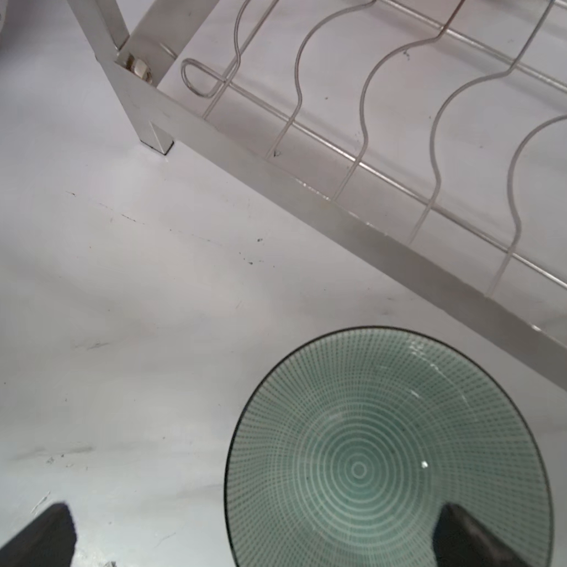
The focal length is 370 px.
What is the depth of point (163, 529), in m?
0.19
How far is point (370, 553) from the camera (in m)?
0.17
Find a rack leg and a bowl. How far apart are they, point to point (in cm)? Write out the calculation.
Rack leg: pixel (96, 28), depth ≈ 15.4 cm
Bowl: pixel (380, 431), depth ≈ 17.0 cm
Gap in the image plane ≈ 20.3 cm
Depth gap = 17.0 - 15.4 = 1.6 cm
Total distance = sqrt(gap in the image plane^2 + depth gap^2) = sqrt(20.3^2 + 1.6^2) = 20.4 cm
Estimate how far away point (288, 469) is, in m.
0.17
